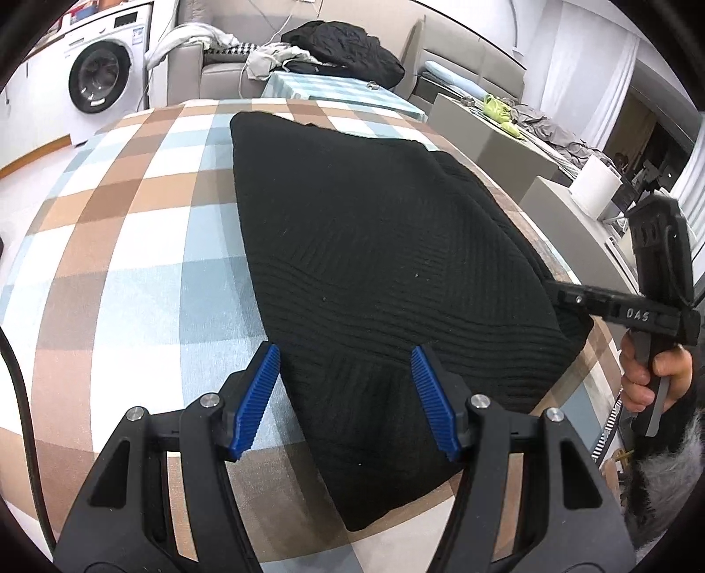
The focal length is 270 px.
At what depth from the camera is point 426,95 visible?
2.115 m

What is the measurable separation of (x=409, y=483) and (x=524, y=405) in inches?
3.58

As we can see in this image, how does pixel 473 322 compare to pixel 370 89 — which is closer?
pixel 473 322

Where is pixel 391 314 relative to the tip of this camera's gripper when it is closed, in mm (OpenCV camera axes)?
(28, -13, 30)

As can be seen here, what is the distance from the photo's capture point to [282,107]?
42.8cm

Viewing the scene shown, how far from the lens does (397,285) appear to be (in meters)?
0.176

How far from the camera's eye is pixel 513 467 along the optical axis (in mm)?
129

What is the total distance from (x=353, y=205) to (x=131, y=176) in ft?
0.844

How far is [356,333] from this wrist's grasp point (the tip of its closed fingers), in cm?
2.1

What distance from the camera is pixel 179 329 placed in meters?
0.146

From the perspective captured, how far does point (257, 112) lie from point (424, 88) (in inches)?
100.91

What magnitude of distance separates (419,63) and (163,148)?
2700 millimetres

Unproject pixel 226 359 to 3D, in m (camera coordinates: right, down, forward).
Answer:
(-0.070, 0.048, 0.144)

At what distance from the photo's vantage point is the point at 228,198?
23.3cm

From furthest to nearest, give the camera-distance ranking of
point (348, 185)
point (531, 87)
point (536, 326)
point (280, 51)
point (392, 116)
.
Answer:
point (531, 87) → point (280, 51) → point (392, 116) → point (348, 185) → point (536, 326)

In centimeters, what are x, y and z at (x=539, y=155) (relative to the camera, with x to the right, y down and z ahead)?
(73.5, -46.4, 75.3)

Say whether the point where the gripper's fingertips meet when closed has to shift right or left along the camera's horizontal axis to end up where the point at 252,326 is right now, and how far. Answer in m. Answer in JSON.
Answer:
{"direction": "left", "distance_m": 0.058}

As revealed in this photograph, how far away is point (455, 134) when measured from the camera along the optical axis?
85.2 cm

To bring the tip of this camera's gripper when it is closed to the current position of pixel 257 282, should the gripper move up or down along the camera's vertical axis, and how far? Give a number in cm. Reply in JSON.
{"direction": "up", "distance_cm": 3.2}

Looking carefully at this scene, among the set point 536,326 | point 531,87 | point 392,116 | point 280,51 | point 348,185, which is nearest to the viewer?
point 536,326

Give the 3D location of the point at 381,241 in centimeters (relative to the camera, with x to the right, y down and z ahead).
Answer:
(2.7, -2.7, 19.9)

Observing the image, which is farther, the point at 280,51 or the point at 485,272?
the point at 280,51

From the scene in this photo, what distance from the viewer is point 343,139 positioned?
0.301 m

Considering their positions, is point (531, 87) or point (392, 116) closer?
point (392, 116)

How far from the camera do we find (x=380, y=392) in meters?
0.131

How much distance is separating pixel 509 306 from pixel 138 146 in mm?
468

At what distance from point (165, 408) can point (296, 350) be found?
0.086m
